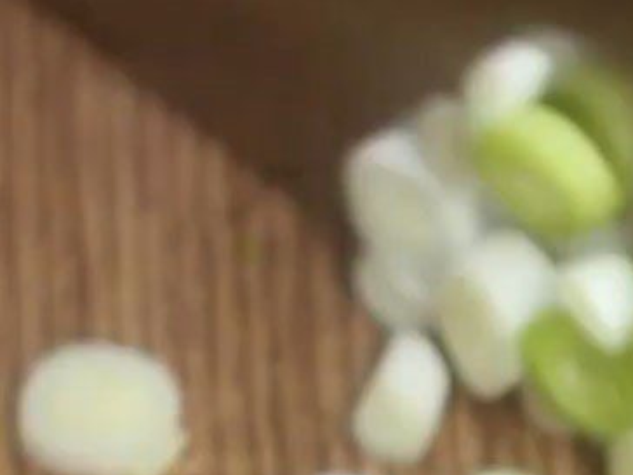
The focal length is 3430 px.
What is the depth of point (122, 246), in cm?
33.1
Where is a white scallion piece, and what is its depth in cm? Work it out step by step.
Position in the image: (101, 414)
Opposite edges: (19, 397), (185, 434)
Size in the image = √((185 − 19)² + (434 − 397)²) = 170 px
Real size ≈ 1.6 cm
Distance = focal length × real size / size in the image = 3430 × 1.6 / 170 = 32.3 cm
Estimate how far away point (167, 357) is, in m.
0.32
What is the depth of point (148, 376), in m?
0.32
